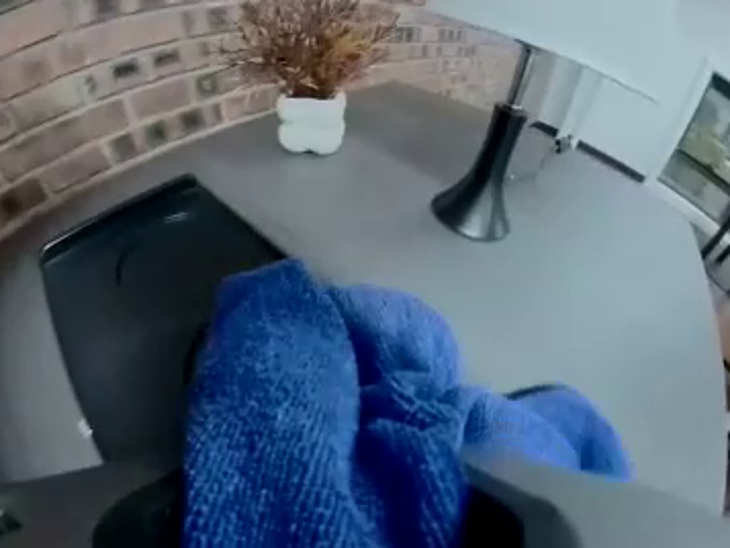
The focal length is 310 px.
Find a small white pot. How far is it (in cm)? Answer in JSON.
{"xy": [311, 123], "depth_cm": 39.0}
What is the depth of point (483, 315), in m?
0.255
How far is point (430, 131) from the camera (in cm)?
51.6
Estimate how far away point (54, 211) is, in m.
0.339
